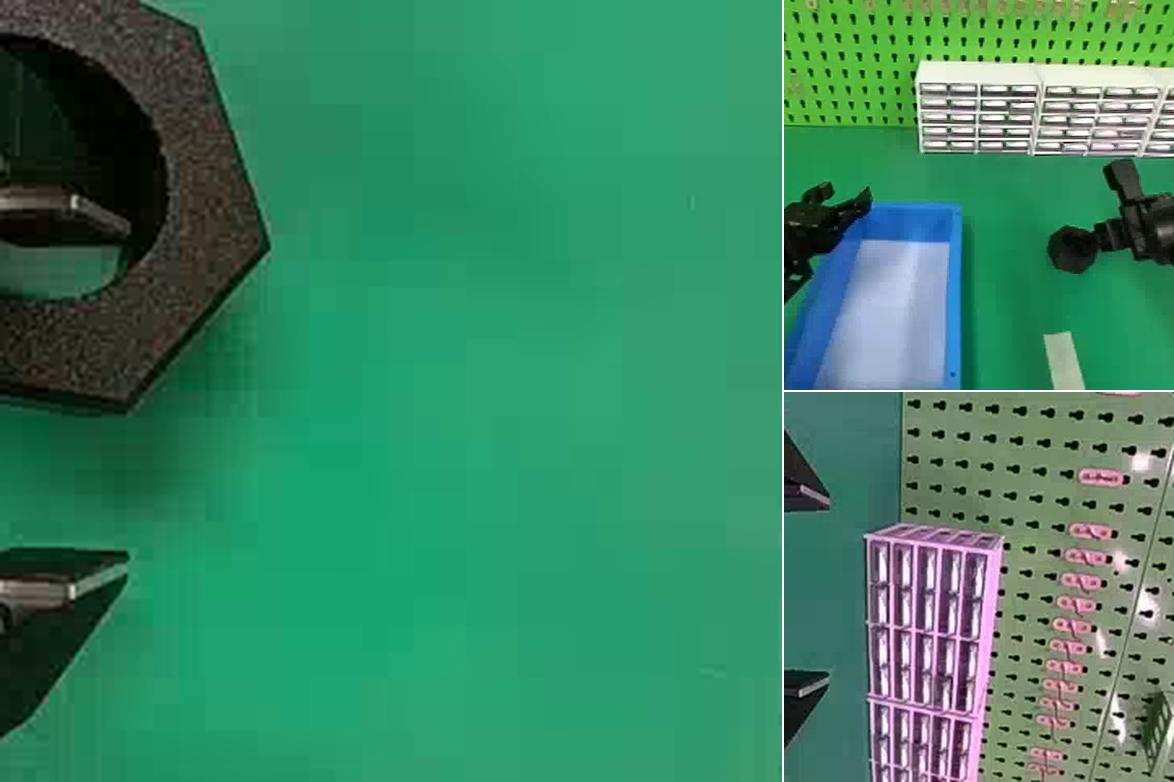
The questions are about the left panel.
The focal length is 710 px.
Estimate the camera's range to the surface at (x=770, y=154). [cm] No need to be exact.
37
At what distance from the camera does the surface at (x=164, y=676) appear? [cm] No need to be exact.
24
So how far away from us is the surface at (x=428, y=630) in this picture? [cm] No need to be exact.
27
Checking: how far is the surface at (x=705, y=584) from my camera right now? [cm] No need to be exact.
33
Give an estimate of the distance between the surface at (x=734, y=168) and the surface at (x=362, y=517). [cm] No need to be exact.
27
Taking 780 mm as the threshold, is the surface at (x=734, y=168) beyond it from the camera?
no
